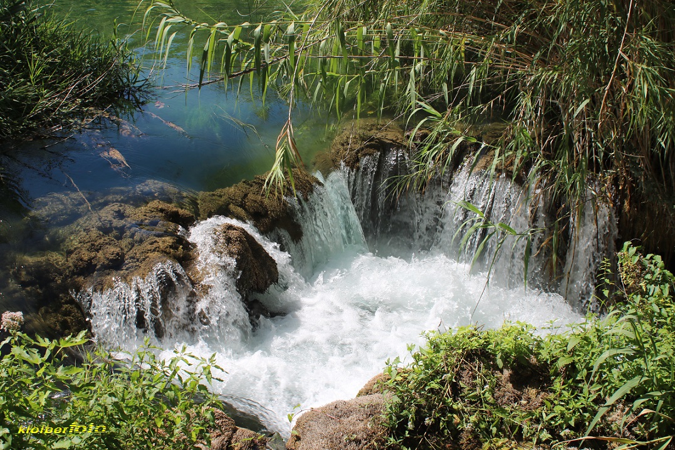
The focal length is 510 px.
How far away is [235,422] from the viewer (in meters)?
3.06

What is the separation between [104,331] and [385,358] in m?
2.12

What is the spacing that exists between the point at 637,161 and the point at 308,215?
296 cm

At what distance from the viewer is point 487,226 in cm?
266

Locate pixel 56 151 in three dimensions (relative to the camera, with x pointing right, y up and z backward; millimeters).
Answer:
(-2778, 727, -5008)

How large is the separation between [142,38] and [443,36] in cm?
540

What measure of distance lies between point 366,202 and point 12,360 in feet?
14.7

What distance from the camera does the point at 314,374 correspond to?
3.83m

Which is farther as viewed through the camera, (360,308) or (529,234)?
(360,308)

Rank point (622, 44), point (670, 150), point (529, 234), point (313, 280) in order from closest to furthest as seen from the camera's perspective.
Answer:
point (529, 234)
point (622, 44)
point (670, 150)
point (313, 280)

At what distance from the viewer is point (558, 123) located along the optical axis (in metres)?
4.33

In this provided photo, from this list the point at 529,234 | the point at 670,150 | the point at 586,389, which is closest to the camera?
the point at 586,389

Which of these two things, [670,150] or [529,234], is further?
[670,150]

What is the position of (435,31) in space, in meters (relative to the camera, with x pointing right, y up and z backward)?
(0.76, 1.50, -3.93)

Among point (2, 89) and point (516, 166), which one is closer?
point (516, 166)

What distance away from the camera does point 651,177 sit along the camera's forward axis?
392 centimetres

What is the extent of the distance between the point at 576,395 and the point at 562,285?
2942mm

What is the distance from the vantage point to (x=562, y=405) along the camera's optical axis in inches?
85.5

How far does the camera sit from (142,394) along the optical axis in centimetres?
179

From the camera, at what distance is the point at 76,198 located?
438cm

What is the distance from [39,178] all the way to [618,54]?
4.74m

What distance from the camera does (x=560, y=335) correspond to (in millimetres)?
2416

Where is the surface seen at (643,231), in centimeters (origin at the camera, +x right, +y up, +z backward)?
(258, -6, -427)
